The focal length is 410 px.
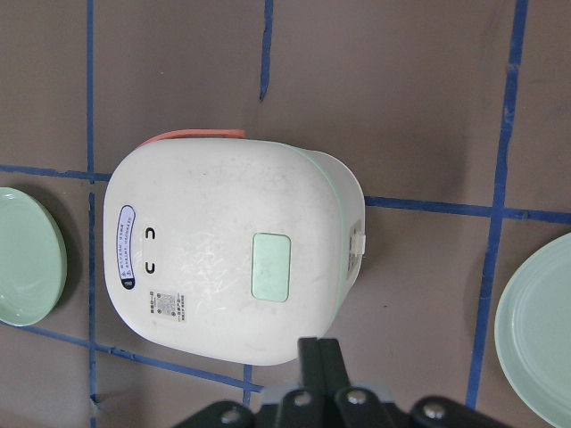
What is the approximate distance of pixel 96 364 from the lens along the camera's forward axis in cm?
57.9

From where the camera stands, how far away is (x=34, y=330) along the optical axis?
61.4 cm

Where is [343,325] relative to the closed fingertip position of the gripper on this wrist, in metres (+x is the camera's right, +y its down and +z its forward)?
(0.046, 0.064, 0.291)

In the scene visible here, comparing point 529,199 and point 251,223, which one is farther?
point 529,199

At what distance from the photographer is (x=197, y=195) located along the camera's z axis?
28.1 centimetres

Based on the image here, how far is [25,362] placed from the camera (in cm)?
62.9

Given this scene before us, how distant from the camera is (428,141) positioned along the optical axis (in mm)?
401

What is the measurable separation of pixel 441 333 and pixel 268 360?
0.212 metres

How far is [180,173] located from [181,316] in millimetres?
102

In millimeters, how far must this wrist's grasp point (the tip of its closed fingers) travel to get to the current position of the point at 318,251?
111

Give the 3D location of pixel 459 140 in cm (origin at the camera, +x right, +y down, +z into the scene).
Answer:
(16.0, -6.7, 39.1)

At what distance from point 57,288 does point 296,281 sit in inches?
17.08

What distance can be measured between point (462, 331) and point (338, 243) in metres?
0.217

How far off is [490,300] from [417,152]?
15.9 centimetres

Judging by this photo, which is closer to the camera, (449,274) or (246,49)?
(449,274)

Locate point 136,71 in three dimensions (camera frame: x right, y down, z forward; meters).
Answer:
(-0.188, -0.170, 0.502)

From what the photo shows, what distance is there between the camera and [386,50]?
15.91 inches

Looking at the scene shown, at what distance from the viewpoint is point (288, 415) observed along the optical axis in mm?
105

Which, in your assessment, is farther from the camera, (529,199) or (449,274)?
(449,274)

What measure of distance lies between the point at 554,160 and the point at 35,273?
2.161 ft

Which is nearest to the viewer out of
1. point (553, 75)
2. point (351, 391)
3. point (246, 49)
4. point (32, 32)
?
point (351, 391)

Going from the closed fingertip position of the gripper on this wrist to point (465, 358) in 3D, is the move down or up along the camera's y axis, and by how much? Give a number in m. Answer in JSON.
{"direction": "down", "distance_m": 0.087}

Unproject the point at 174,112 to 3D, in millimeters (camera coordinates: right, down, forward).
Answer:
(-139, -118, 491)

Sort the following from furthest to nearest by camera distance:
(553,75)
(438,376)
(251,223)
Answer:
(438,376) > (553,75) > (251,223)

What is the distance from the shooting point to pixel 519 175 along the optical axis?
0.378 metres

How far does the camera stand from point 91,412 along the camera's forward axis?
594mm

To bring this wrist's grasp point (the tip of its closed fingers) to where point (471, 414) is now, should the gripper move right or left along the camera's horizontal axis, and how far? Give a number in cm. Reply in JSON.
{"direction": "right", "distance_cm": 3.5}
